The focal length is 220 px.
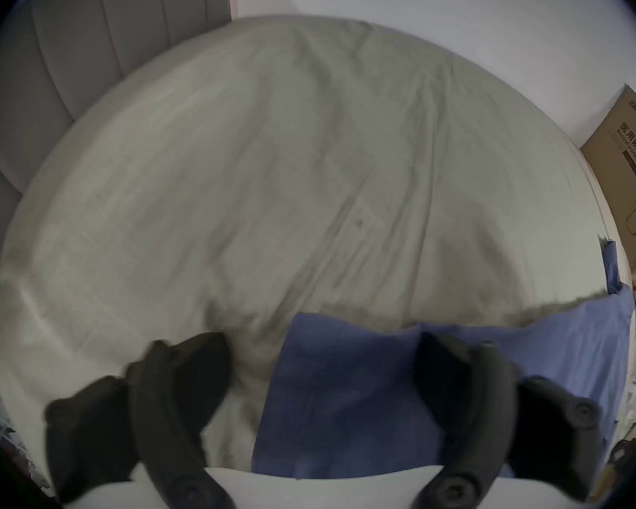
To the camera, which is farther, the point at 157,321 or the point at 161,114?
the point at 161,114

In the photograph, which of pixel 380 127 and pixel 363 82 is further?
pixel 363 82

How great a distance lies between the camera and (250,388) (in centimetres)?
8.6

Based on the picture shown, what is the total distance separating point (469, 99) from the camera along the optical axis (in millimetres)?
203

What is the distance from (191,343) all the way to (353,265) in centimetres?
8.0

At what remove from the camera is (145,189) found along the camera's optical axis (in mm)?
112

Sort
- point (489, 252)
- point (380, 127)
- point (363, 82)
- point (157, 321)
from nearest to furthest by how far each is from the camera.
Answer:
point (157, 321) < point (489, 252) < point (380, 127) < point (363, 82)

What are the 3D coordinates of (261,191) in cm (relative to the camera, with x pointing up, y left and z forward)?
(3.5, 3.2, 11.5)

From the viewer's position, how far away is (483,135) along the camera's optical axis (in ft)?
0.54

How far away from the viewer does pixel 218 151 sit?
0.12 m

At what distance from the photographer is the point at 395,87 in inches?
7.00

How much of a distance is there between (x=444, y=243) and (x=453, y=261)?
0.01 meters

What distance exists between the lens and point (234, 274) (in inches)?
3.85

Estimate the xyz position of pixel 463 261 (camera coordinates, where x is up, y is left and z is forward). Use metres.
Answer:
(-0.005, -0.085, 0.108)

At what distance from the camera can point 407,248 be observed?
0.356ft

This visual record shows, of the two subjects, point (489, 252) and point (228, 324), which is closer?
point (228, 324)

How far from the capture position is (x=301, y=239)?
106mm

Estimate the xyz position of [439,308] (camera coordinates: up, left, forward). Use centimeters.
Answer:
(-2.8, -6.2, 9.8)

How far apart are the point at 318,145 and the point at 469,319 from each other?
14.1 centimetres

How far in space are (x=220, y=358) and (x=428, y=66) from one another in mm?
453

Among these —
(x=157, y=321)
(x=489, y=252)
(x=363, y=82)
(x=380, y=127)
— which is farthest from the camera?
(x=363, y=82)

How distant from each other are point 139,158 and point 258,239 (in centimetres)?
13.3
